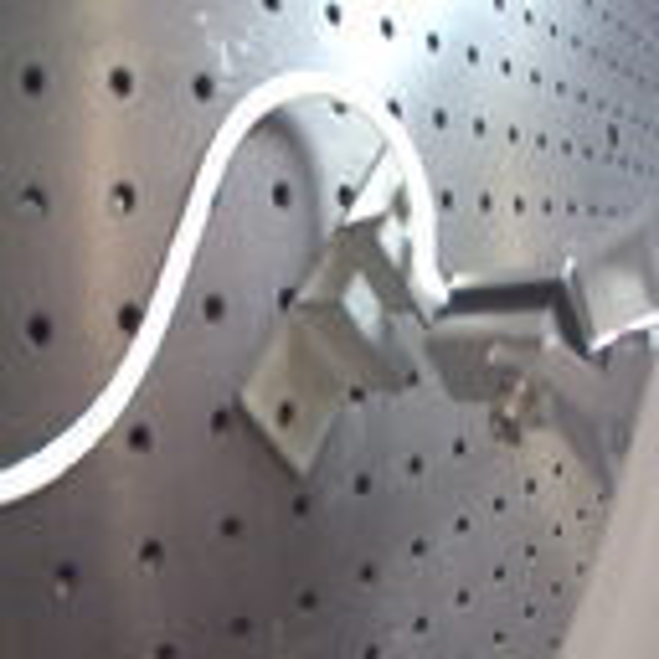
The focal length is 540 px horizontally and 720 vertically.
**What's the spatial distance between pixel [198, 342] and pixel [373, 445]?
[A] 0.047 metres
[B] 0.097 metres
[C] 0.067 metres
[D] 0.033 metres**
[C] 0.067 metres

**How far off is pixel [311, 141] from whoever took this picture?
[A] 0.351 metres
[B] 0.732 metres
[C] 0.168 metres**
[C] 0.168 metres

**Range to pixel [259, 368]?
[A] 0.153 metres
[B] 0.018 metres
[C] 0.076 metres
[D] 0.037 metres**
[A] 0.153 metres

**What is the Euclidean distance between pixel [311, 141] and pixel [357, 115]?**
0.021 metres.

**Find out if pixel [460, 481] is farther than 0.1 metres from the camera
[A] No
[B] Yes**
[B] Yes

**Would pixel [357, 115] be farther from the viewpoint than pixel [198, 342]?
[A] Yes
[B] No**
[A] Yes

